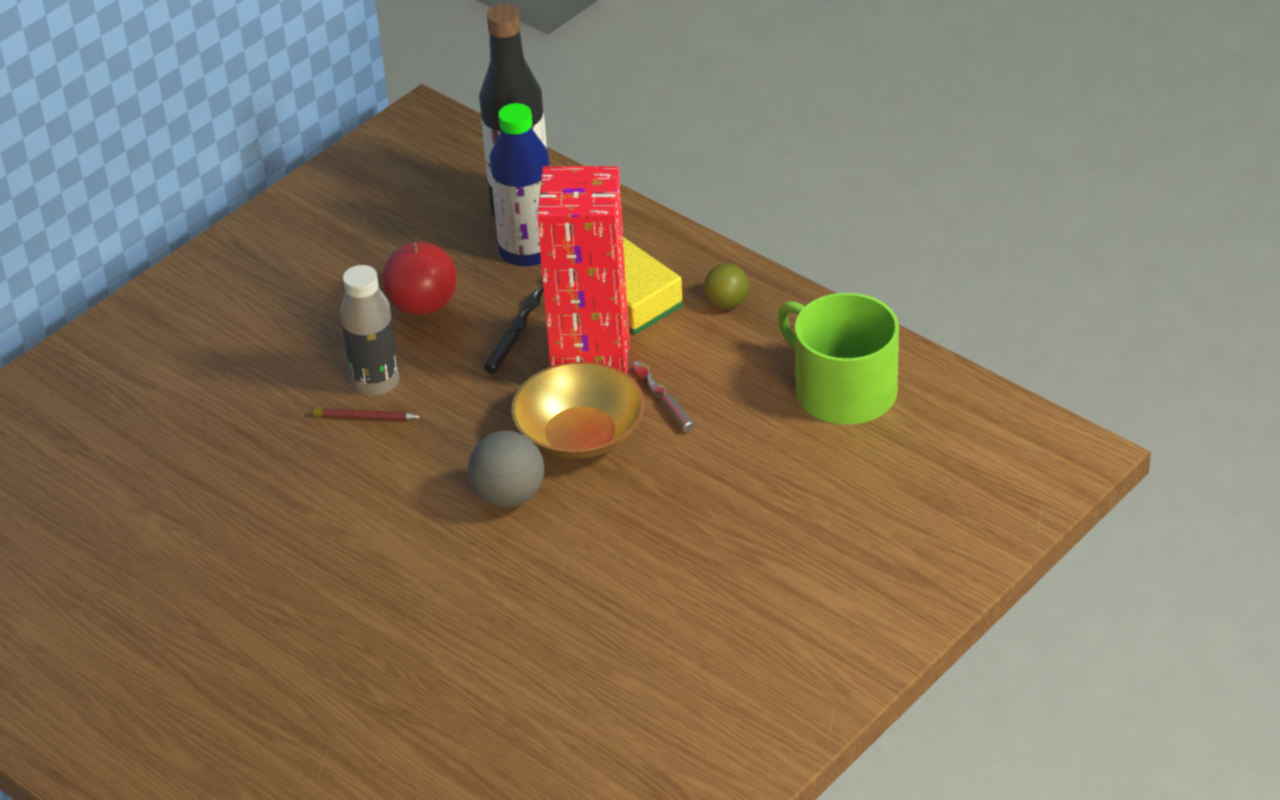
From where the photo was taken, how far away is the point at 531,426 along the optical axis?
8.245 ft

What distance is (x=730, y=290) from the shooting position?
2.610 meters

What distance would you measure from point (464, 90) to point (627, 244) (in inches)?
73.23

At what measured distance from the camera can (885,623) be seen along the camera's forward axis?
233.6cm

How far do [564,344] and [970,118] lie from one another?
1.951 meters

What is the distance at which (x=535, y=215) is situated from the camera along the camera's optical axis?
266.0 centimetres

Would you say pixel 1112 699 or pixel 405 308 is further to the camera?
pixel 1112 699

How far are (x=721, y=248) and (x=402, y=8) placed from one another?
2057 mm

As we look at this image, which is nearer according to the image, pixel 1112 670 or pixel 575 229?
pixel 575 229

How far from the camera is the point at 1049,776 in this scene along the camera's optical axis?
3.385 m

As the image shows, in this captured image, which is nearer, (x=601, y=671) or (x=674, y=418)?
(x=601, y=671)

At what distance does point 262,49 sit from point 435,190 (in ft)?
0.751

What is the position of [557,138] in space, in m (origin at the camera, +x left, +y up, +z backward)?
(0.128, 0.406, -4.364)

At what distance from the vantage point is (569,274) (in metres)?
2.475

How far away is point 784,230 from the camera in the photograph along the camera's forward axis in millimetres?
4173

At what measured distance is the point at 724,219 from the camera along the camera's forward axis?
13.773 feet

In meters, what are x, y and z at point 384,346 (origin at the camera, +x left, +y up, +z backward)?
(0.231, 0.048, -2.540)
